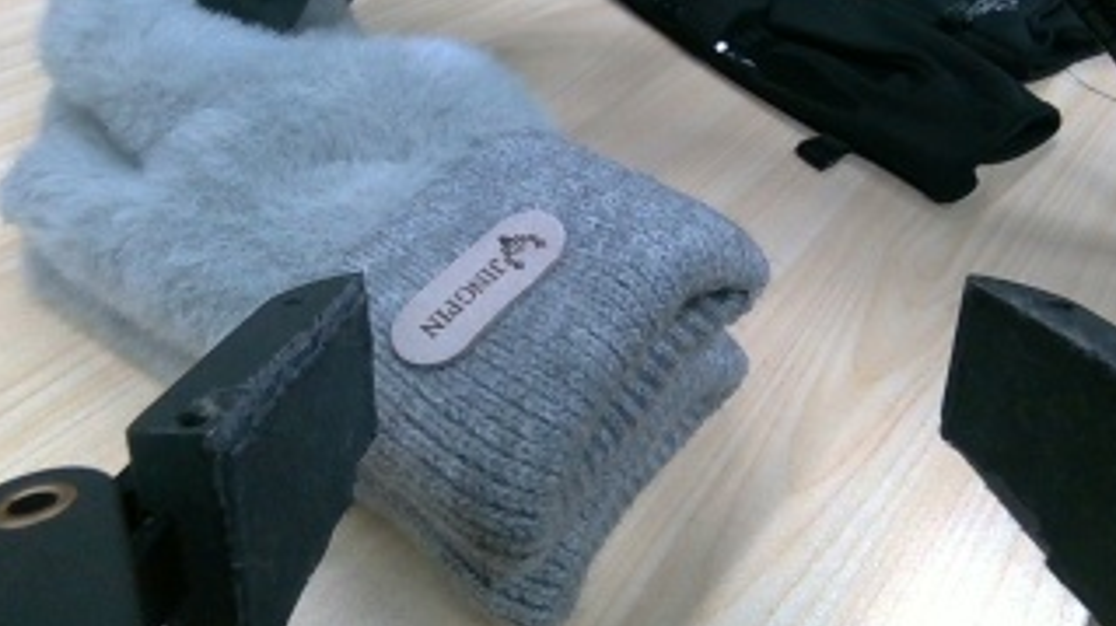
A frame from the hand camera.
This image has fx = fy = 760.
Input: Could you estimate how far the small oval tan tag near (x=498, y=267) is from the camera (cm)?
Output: Close to 14.8 cm.
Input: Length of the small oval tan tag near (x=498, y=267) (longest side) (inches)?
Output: Roughly 1.6 in.
